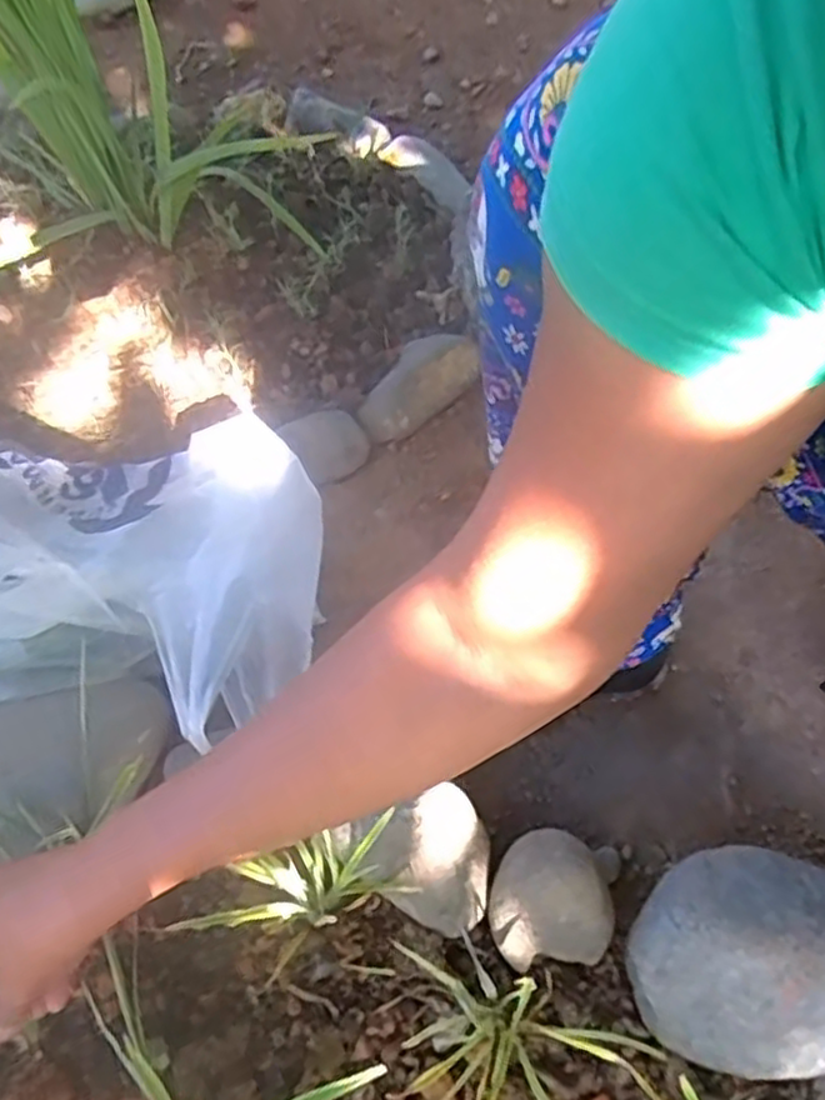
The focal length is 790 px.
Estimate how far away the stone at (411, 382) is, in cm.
77.4
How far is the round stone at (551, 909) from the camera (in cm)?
52.1
